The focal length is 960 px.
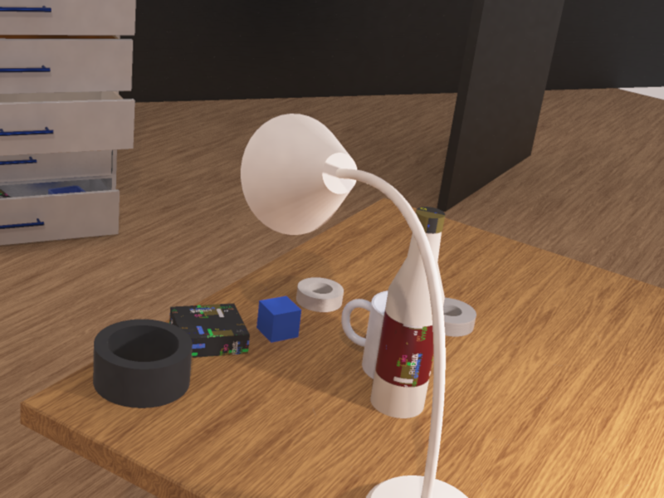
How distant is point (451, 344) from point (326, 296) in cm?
17.0

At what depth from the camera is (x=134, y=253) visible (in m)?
2.738

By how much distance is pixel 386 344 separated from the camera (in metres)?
1.020

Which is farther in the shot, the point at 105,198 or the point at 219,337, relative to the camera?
the point at 105,198

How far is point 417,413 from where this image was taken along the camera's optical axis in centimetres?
105.2

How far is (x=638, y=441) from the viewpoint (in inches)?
41.62

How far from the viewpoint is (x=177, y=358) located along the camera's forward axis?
3.314 feet

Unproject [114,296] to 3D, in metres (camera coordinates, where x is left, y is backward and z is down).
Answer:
(0.565, -2.497, 0.124)

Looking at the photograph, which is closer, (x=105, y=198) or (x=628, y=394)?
(x=628, y=394)

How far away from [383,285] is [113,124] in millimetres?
1427

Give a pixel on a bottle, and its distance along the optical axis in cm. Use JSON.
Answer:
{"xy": [408, 329], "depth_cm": 99.8}

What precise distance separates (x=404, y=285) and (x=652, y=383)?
0.391 metres

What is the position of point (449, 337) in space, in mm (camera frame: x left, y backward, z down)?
(-149, -1221, 112)

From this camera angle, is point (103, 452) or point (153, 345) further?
point (153, 345)

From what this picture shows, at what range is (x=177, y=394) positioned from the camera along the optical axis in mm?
1022

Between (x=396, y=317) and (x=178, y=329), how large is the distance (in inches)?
9.72

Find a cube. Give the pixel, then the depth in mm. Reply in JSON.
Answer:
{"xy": [278, 319], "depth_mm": 1146}

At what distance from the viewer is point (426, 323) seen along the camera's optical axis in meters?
0.997

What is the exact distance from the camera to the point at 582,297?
1.373m
